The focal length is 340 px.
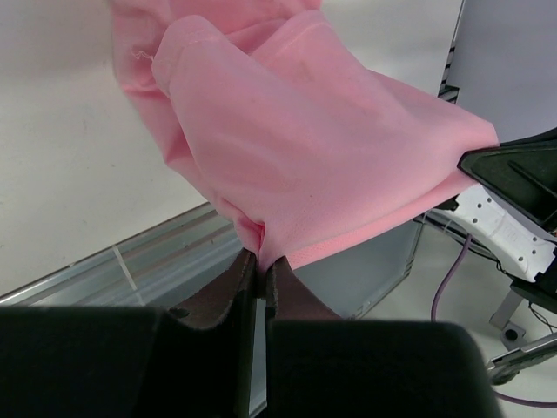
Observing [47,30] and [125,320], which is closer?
[125,320]

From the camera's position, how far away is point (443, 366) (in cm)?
3.0

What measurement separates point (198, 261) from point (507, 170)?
323mm

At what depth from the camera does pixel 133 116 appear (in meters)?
0.282

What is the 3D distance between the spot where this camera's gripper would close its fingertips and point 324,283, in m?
0.558

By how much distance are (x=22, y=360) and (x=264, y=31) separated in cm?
26.9

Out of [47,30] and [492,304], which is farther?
[492,304]

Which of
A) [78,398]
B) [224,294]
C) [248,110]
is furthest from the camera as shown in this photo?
[248,110]

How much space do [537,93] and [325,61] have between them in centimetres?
57.6

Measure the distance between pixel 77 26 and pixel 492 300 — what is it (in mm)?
986

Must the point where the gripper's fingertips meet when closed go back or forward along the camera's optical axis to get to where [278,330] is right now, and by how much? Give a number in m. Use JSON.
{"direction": "back", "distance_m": 0.116}

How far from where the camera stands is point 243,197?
0.484ft

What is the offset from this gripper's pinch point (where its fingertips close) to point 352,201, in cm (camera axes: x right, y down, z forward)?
(3.9, -2.2, 0.1)

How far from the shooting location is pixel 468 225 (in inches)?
18.85

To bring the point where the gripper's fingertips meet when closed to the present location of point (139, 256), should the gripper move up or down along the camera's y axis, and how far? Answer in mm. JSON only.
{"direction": "down", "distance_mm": 29}

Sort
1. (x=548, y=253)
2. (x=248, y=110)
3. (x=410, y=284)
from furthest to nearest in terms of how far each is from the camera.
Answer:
(x=410, y=284), (x=548, y=253), (x=248, y=110)

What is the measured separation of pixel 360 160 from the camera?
0.172m

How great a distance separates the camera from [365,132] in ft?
0.627

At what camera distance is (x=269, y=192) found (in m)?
0.149

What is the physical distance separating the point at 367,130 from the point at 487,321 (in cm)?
85.8

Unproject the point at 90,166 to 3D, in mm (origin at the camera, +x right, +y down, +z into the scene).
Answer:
(-153, -36, 277)

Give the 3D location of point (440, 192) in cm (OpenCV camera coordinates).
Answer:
(11.3, -1.3, 23.4)

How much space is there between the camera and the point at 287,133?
0.547 feet

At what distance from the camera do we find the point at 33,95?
0.230 metres

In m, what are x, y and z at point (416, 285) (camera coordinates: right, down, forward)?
(0.424, 0.225, 1.033)

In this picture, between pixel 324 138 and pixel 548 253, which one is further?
pixel 548 253

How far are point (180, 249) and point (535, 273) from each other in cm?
50.8
